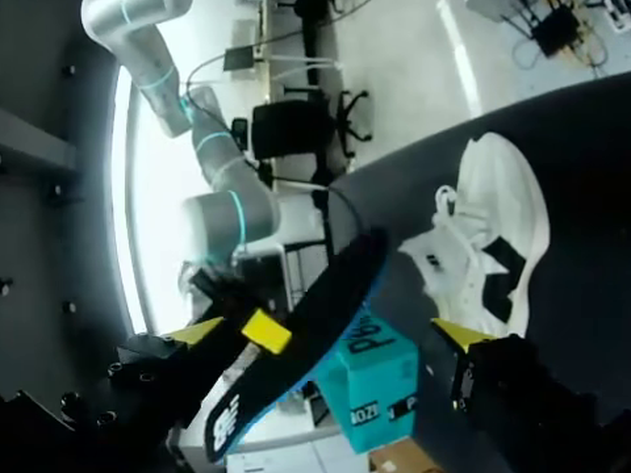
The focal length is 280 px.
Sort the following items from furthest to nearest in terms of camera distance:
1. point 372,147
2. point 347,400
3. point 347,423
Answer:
1. point 372,147
2. point 347,400
3. point 347,423

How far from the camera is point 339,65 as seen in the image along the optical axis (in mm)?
2460

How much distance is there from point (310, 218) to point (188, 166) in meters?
1.582

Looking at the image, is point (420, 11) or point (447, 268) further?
point (420, 11)

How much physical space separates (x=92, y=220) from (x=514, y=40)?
373.6cm

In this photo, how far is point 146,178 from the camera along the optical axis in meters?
2.792

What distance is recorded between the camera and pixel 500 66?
0.830m

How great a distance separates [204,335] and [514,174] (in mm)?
289

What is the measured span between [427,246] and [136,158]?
3.494m

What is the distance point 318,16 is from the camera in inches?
102.58

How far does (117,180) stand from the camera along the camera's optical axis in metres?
2.393

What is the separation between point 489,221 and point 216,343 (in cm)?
26.4

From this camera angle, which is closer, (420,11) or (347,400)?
(347,400)

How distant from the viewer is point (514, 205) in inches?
8.86

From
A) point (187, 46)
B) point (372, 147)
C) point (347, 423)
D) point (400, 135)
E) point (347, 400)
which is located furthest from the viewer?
point (187, 46)

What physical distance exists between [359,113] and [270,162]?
38.68 inches

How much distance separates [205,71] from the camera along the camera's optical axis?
283.6 cm

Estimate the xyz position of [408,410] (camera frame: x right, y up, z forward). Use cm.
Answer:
(20.6, -40.8, 52.6)

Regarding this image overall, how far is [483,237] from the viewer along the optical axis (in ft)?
0.784

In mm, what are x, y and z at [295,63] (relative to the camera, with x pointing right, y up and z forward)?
(-278, 2113, 2932)

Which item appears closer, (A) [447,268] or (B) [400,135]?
(A) [447,268]

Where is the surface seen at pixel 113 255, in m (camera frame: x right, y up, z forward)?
(-2.101, -0.229, 2.332)

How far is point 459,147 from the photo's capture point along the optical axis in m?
0.342
